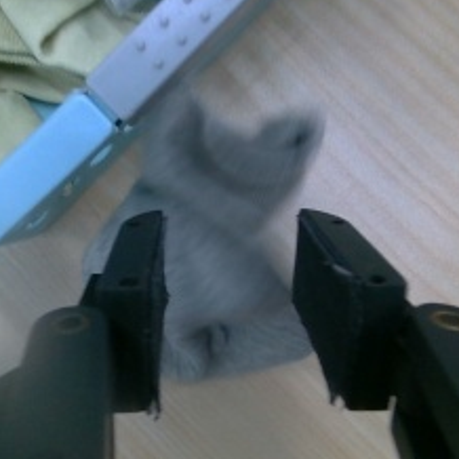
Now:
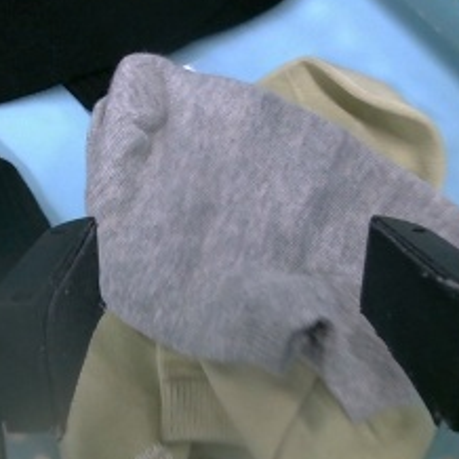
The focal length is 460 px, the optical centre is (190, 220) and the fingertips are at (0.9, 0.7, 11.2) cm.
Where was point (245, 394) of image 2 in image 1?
[26, 3]
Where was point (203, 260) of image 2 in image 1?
out of view
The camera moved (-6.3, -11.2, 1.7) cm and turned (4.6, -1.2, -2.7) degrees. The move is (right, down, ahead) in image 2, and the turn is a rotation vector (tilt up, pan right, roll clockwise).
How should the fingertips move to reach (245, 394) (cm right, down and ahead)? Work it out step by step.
Match in image 1: (26, 3)
Lens distortion: small
With the camera's turn undone = (26, 3) rotated by (-4.6, 1.2, 2.7) degrees = (51, 41)
Disparity in y = 41 - 394 = -353 px
Pixels from centre = 41 - 220 = -179 px
Depth = (focal length · move down - pixels from centre · move ahead) / disparity = (460 · (-11.2) - (-179) · 1.7) / (-353) = (-5152 - (-304.3)) / (-353) = -4847.7 / (-353) = 13.7 cm
Right of the camera = (x - centre x) · depth / focal length = (245 - 190) · 13.7 / 460 = 1.6 cm
Down from the camera = (y - centre y) · depth / focal length = (394 - 220) · 13.7 / 460 = 5.2 cm
From the fingertips = (right, down, depth) - fingertips = (1.6, 5.2, 13.7) - (0.9, 0.7, 11.2) = (0.7, 4.5, 2.5) cm
Between the fingers? no
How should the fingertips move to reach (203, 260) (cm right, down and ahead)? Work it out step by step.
Match in image 1: out of view, so can't triangulate
Estimated depth ≈ 13.8 cm
Right of the camera = (x - centre x) · depth / focal length = (203 - 190) · 13.8 / 460 = 0.4 cm
Down from the camera = (y - centre y) · depth / focal length = (260 - 220) · 13.8 / 460 = 1.2 cm
From the fingertips = (right, down, depth) - fingertips = (0.4, 1.2, 13.8) - (0.9, 0.7, 11.2) = (-0.5, 0.5, 2.6) cm
Between the fingers? no
